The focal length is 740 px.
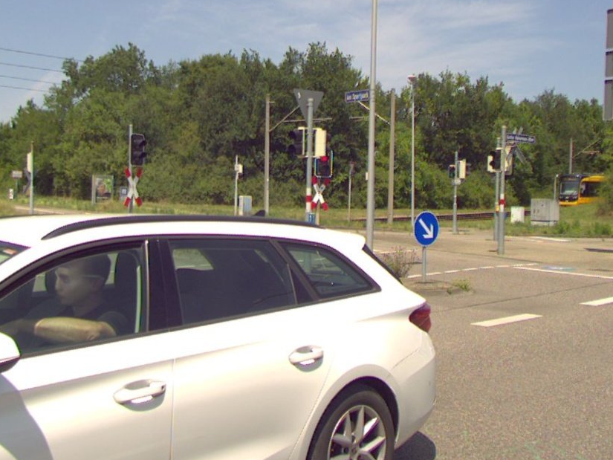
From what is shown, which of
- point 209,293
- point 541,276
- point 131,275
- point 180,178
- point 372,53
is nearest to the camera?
point 131,275

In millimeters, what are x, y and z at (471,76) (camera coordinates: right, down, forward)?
(16116, -14712, 75583)

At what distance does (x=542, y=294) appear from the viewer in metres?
12.7

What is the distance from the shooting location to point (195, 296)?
4.60 meters

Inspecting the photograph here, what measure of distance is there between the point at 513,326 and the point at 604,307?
2597 mm

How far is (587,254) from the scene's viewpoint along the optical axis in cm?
2126

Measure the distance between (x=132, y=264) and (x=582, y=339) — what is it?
6618 millimetres

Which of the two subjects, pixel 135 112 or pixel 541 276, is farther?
pixel 135 112

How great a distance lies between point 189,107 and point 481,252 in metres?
52.7

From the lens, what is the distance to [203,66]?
72048 millimetres

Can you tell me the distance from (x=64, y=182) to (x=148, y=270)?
73.7 m

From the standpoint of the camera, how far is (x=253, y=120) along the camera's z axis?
5813cm

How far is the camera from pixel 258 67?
203 feet

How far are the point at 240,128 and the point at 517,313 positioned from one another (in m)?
49.3

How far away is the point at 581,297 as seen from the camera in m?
12.6

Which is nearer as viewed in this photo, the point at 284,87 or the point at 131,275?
the point at 131,275

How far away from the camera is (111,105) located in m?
72.7

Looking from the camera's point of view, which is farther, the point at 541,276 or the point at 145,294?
the point at 541,276

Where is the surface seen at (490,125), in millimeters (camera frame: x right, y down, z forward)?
(18334, -10250, 77209)

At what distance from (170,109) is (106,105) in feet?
21.8

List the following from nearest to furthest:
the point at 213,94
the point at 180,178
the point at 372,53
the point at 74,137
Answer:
the point at 372,53 < the point at 180,178 < the point at 213,94 < the point at 74,137

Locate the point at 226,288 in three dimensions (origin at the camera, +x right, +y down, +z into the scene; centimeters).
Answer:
(-48, 34, 439)

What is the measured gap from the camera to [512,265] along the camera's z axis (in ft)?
57.9
